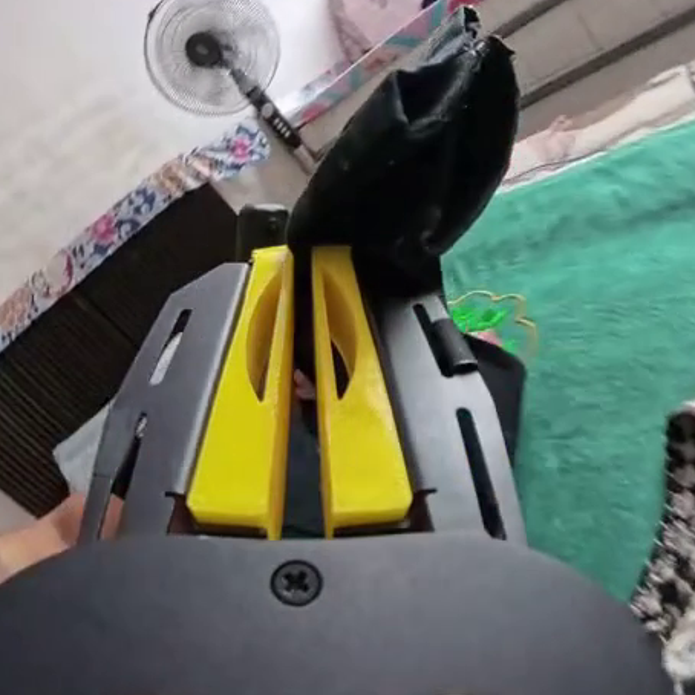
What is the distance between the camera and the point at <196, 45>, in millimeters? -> 1186 mm, roughly.
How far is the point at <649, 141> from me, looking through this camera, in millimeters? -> Estimated at 505 mm.
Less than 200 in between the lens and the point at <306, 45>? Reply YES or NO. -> YES
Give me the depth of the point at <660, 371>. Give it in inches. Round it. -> Looks like 13 in.
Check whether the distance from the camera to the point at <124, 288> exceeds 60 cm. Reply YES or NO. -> YES
